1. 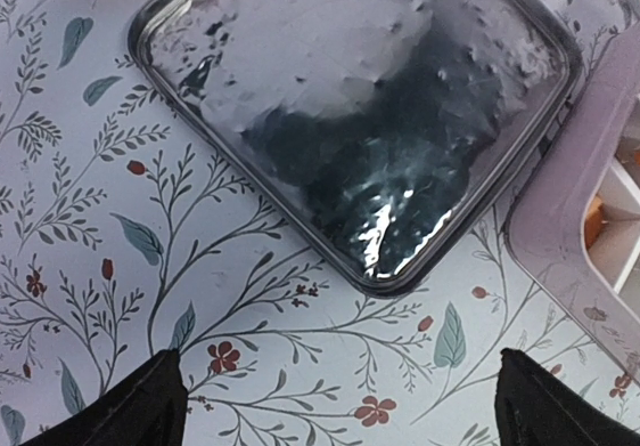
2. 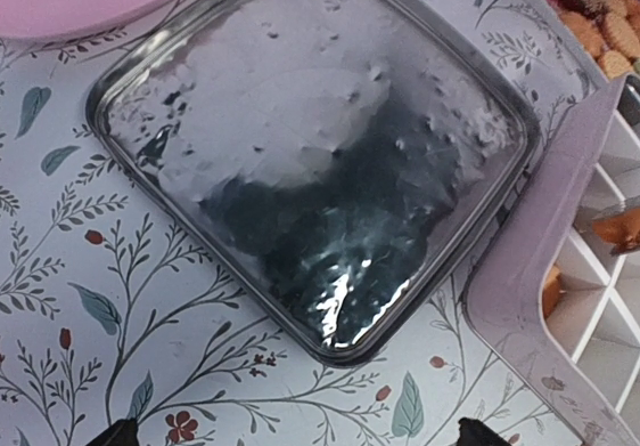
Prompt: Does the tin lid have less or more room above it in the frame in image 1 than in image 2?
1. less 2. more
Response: 1

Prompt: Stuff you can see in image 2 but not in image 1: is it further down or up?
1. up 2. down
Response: 1

